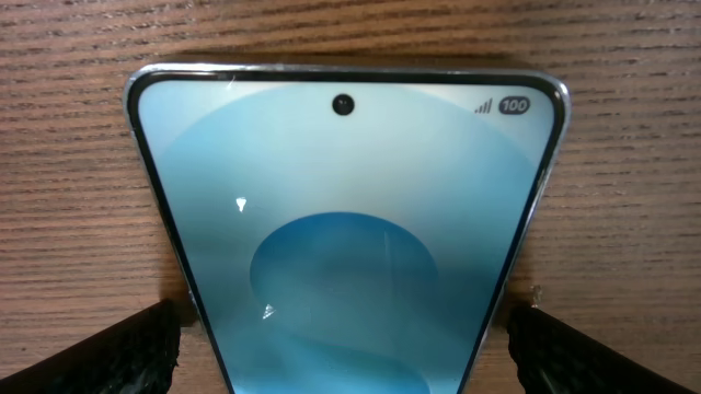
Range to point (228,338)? Approx. 3.6 inches.
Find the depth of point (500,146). Approx. 2.4 inches.
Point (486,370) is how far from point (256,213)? Approx. 3.7 inches.
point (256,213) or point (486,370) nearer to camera Point (256,213).
